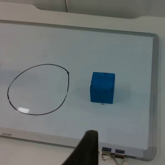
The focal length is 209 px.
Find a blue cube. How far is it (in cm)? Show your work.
Pixel: (102, 87)
Opposite edges: (101, 102), (103, 72)
Apparent span = √((103 − 101)² + (102 − 72)²) = 30 px
Actual span ≈ 6.7 cm
Distance = focal length × actual span ÷ apparent span = 209 × 6.7 ÷ 30 = 46.7 cm
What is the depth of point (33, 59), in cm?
56.9
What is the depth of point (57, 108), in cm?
46.1
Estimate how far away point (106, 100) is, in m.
0.46
